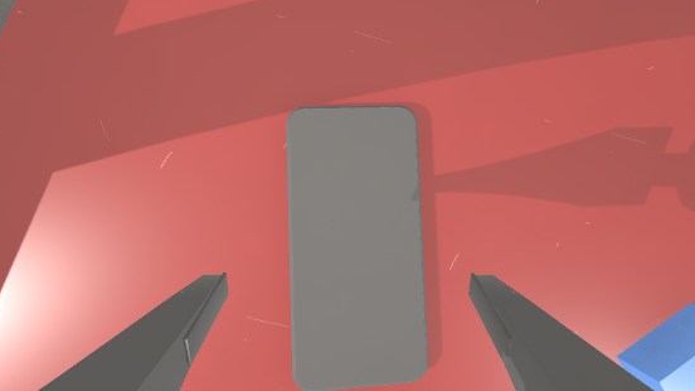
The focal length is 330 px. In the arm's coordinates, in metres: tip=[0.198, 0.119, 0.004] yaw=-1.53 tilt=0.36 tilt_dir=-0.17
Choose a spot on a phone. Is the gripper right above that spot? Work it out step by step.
Phone: at (355, 247)
Spot straight below the gripper: (339, 246)
Offset right in the image ≈ 0.008 m
Offset up in the image ≈ 0.000 m
Image right, in the arm's axes = (cos(yaw), sin(yaw)) = (cos(-1.53), sin(-1.53)) = (0.041, -0.999)
Image up, in the arm's axes = (-sin(yaw), cos(yaw)) = (0.999, 0.041)
Move = offset right * image right + offset up * image up = 0.008 * (0.041, -0.999) + 0.000 * (0.999, 0.041) = (0.000, -0.008) m
New position = tip + move = (0.198, 0.119) + (0.000, -0.008) = (0.198, 0.111) m
Distance to move = sqrt(0.000^2 + (-0.008)^2) = 0.008 m
Lined up (within 0.02 m)? 0.008 < 0.02, so yes
